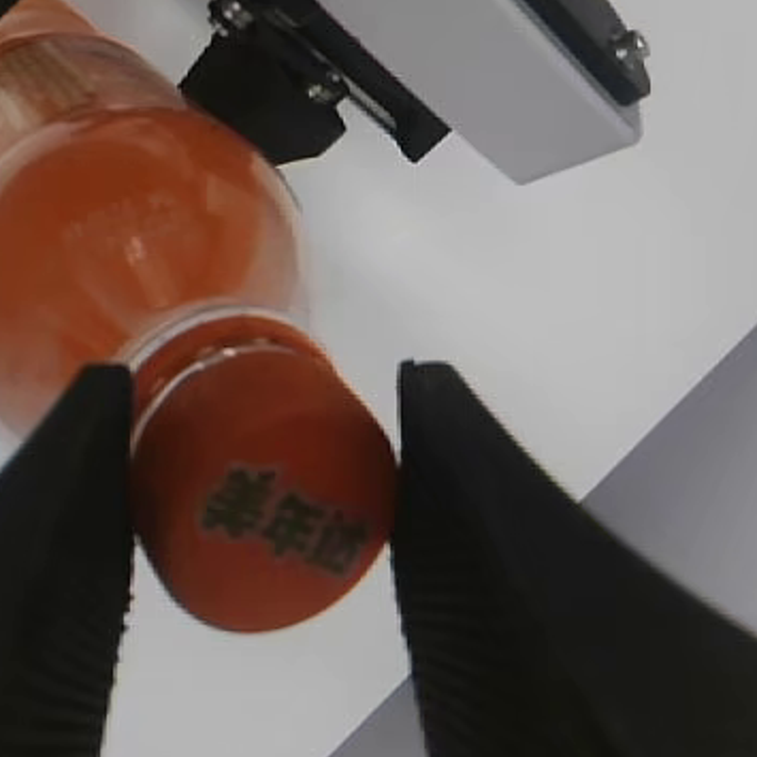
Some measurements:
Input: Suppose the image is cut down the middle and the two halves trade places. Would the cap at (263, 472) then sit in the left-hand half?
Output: no
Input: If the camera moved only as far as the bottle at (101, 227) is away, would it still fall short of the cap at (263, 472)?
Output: no
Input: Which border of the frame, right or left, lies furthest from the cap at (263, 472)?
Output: right
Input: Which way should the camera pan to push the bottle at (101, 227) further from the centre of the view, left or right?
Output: right
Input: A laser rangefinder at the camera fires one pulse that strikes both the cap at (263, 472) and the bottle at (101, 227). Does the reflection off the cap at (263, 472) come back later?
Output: no
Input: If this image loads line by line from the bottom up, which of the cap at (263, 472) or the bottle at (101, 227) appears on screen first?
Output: the cap
